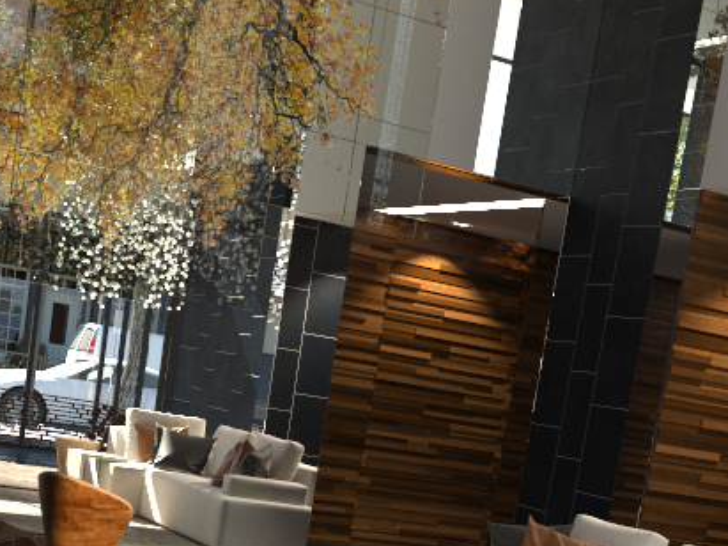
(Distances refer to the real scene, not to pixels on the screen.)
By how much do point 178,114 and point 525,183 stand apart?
9.33 ft

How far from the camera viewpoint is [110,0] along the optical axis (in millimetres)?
8212

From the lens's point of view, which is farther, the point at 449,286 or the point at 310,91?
the point at 449,286

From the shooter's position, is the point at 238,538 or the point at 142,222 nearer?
the point at 142,222

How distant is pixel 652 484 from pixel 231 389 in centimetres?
262

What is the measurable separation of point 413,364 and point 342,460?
1035mm

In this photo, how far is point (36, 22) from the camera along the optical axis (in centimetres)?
804

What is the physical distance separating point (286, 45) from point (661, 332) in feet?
9.02

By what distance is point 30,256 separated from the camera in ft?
26.3

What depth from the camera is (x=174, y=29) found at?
27.4 feet

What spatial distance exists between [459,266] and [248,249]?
5.19 m

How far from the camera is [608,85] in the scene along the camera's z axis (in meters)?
10.4

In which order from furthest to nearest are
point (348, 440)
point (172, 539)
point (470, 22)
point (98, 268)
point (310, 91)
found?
1. point (348, 440)
2. point (470, 22)
3. point (172, 539)
4. point (310, 91)
5. point (98, 268)

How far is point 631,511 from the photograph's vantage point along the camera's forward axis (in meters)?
9.23

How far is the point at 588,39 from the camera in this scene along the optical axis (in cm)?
1056

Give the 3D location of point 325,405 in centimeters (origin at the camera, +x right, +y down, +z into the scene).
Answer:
(-25, 82, 974)

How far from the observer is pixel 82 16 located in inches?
321

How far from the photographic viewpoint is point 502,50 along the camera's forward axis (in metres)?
10.3

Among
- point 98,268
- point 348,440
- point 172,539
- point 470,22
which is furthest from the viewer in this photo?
point 348,440

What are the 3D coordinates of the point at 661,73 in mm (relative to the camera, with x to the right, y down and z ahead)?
(1824, -1172, 9874)

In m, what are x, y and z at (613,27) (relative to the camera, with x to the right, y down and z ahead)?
(1.61, -1.51, 10.45)

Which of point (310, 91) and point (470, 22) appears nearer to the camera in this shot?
point (310, 91)

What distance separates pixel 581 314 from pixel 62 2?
12.6 feet
